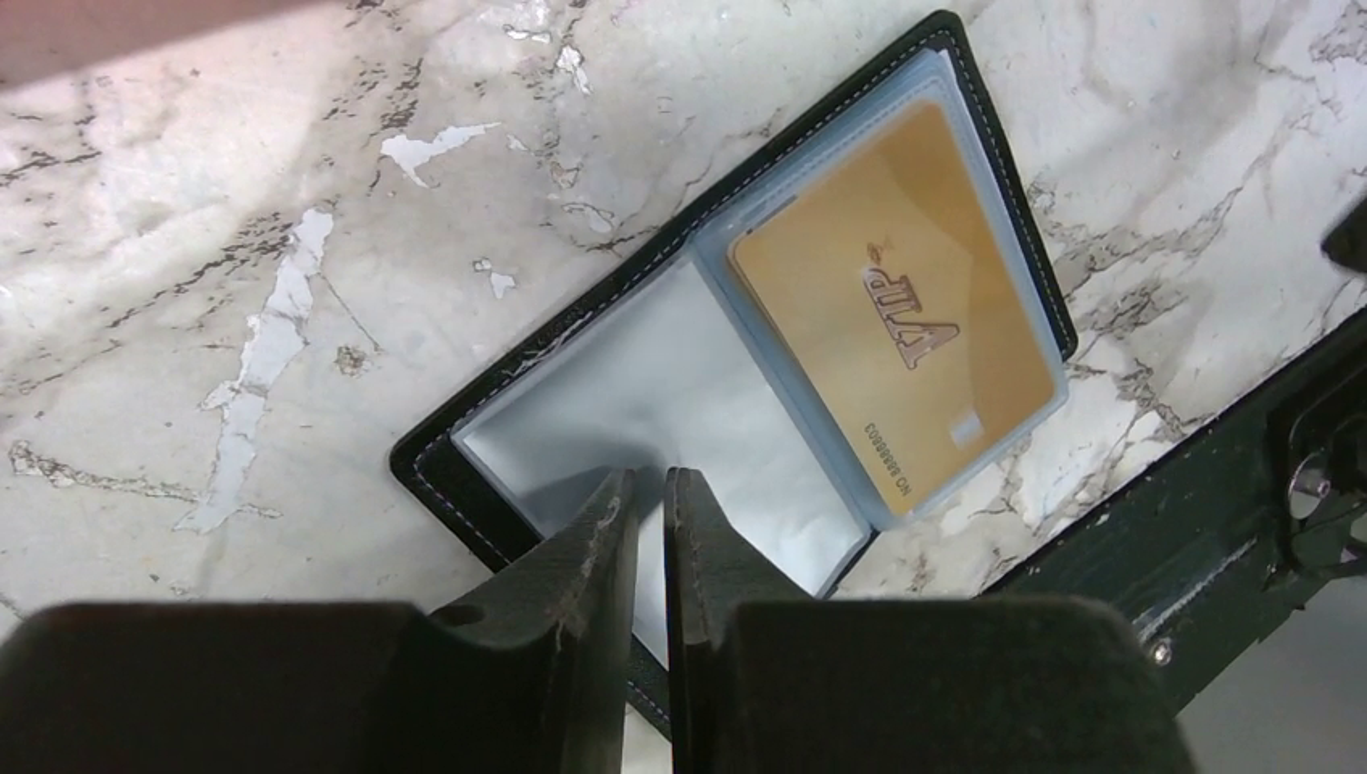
Input: Which way should the card holder at (x=444, y=474) slide to reach the nearer side edge of the photo, left or right?
Output: left
Input: Would panning the wrist camera slightly right bring the card holder at (x=444, y=474) nearer the image centre?
Output: no
